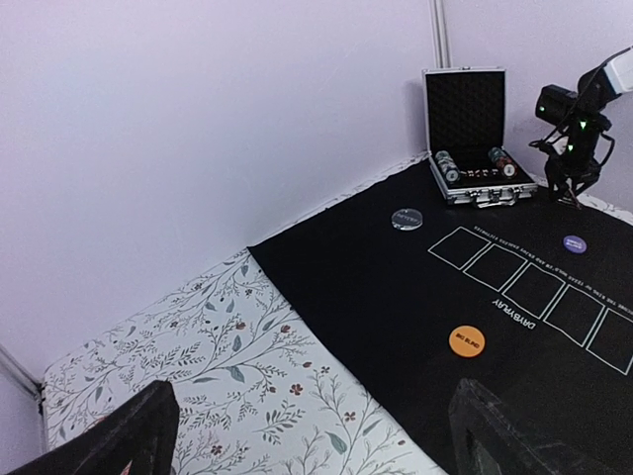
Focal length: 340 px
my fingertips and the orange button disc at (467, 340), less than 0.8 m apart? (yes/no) Yes.
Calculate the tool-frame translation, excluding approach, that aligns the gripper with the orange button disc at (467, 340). Right: 0.200 m, down: 0.208 m.
